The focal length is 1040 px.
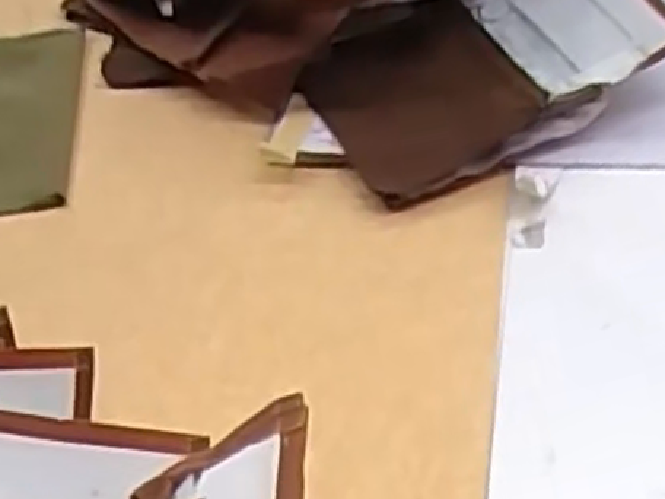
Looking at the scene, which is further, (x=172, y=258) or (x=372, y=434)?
(x=172, y=258)

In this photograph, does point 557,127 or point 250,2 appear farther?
point 250,2

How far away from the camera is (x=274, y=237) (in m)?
0.602

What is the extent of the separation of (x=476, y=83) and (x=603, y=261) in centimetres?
15.2

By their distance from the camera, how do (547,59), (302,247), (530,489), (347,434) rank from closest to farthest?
(530,489) < (347,434) < (302,247) < (547,59)

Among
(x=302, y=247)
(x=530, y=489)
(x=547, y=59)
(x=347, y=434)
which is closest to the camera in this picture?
(x=530, y=489)

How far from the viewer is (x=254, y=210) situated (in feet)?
2.040

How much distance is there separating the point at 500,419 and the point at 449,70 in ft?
0.837

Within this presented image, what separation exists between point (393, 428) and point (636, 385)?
11.7cm

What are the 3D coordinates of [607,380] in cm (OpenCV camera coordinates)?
(13.0, 6.2, 48.4)

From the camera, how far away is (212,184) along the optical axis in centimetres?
64.1

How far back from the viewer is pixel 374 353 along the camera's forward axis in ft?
1.748

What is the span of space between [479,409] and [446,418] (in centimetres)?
1.6

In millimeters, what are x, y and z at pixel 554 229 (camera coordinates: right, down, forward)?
(123, -11, 565)

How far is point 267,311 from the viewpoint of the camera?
56.8 cm

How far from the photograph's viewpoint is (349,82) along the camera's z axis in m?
0.665

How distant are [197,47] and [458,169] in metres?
0.217

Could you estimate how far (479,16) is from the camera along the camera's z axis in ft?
2.260

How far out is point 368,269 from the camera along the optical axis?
0.574 metres

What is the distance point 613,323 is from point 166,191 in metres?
0.284

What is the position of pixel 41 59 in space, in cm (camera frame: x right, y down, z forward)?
(-20.0, -13.4, 76.4)

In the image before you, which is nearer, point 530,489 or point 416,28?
point 530,489

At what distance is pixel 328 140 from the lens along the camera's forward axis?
631mm
